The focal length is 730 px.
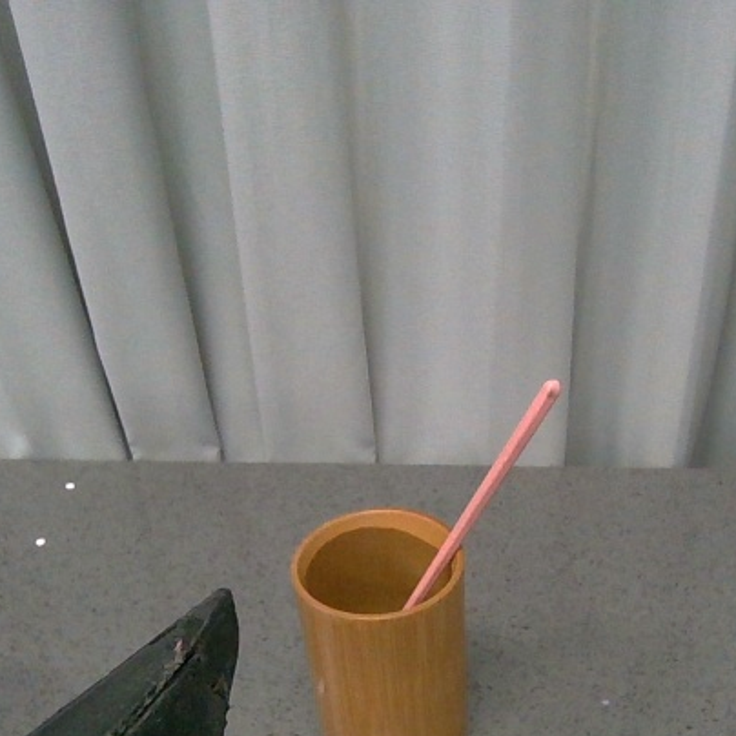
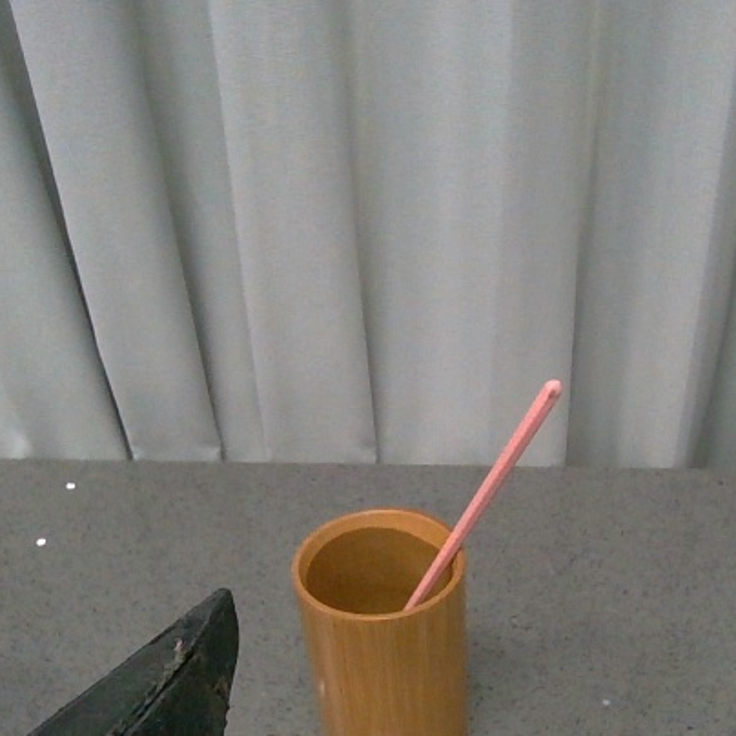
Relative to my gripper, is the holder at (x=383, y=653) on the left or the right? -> left
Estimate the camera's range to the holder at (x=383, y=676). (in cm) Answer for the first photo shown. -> 32.6
